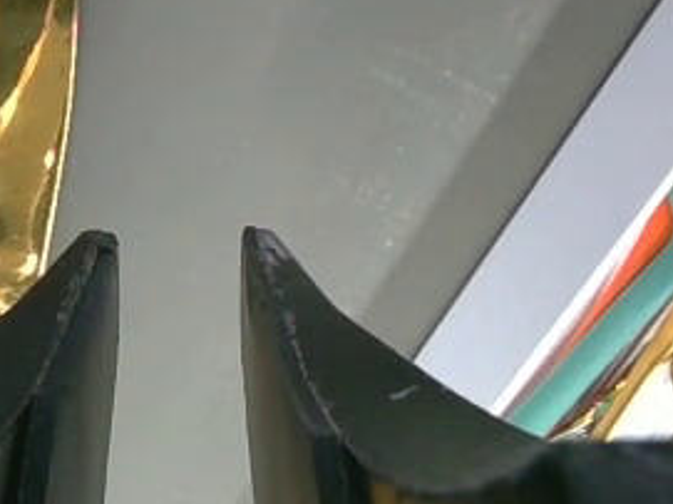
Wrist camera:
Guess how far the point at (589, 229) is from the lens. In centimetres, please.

20.9 cm

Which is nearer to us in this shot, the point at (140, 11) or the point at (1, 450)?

the point at (1, 450)

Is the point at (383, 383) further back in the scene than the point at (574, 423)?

no

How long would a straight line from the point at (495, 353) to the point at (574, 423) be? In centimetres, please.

3.7 cm

